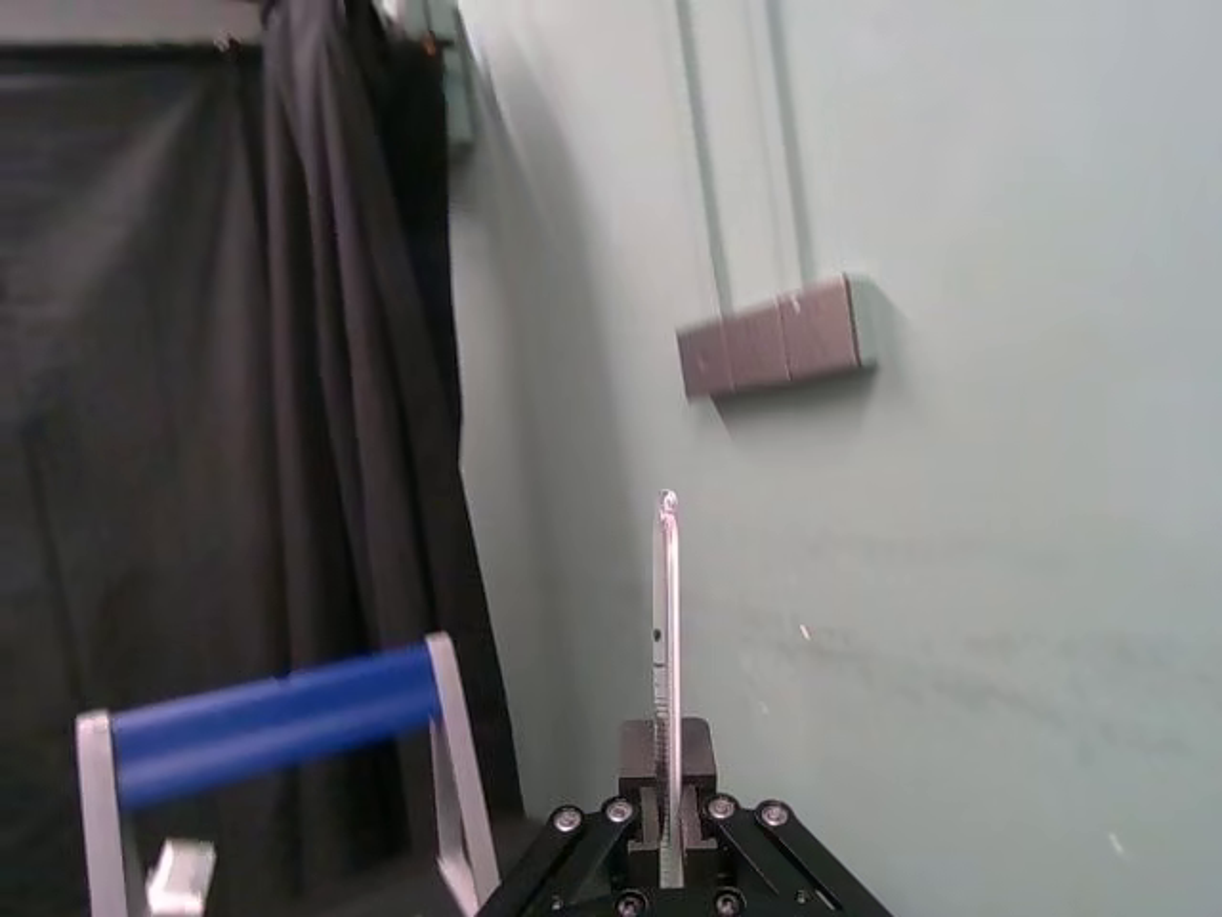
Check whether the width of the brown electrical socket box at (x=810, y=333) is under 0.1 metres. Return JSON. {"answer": true}
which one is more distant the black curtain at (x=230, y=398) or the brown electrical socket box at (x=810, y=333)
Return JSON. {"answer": "black curtain"}
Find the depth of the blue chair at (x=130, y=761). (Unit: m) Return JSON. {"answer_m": 0.587}
